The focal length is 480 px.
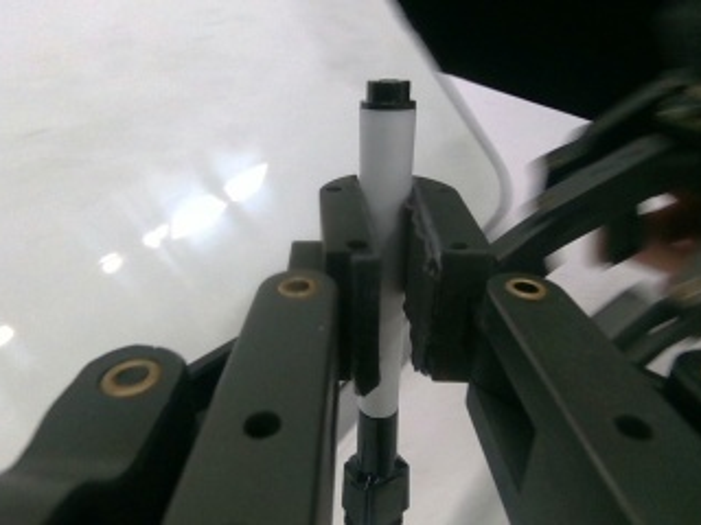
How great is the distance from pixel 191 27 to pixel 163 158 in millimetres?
74

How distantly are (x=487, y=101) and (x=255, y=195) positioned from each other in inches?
14.45

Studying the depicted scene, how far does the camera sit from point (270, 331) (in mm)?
69

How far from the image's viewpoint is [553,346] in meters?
0.066

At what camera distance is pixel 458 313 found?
0.289ft

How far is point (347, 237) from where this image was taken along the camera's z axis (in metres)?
0.090

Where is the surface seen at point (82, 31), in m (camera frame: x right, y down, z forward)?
(-0.116, -0.100, 0.205)

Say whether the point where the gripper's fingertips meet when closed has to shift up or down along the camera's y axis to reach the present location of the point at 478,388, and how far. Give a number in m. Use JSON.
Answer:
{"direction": "down", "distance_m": 0.028}

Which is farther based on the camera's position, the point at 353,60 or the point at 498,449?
the point at 353,60

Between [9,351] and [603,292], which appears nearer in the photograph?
[9,351]

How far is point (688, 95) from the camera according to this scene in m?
0.163

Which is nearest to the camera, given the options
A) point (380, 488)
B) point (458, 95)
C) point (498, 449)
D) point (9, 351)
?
point (498, 449)

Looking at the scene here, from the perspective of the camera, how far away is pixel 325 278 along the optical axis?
82mm

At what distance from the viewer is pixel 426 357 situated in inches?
3.65

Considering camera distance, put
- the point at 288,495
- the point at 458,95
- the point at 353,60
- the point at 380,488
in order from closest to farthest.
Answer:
the point at 288,495 < the point at 380,488 < the point at 353,60 < the point at 458,95

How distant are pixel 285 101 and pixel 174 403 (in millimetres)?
218

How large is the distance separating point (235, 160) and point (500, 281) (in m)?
0.174

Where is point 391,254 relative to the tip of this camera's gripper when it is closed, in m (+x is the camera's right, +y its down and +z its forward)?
(0.004, 0.003, 0.001)

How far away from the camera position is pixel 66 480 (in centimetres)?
4.8

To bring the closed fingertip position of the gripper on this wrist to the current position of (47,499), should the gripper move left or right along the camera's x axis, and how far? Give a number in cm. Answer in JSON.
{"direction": "left", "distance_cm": 3.3}

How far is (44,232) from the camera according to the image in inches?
7.06

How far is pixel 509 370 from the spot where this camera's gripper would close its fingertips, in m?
0.046

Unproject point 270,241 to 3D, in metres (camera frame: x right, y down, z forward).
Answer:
(-0.038, -0.010, 0.227)

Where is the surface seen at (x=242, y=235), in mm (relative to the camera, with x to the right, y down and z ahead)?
(-50, -13, 221)

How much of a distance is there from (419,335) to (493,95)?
0.490m

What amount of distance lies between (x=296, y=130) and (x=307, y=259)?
17.1 centimetres

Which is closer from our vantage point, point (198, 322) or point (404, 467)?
point (404, 467)
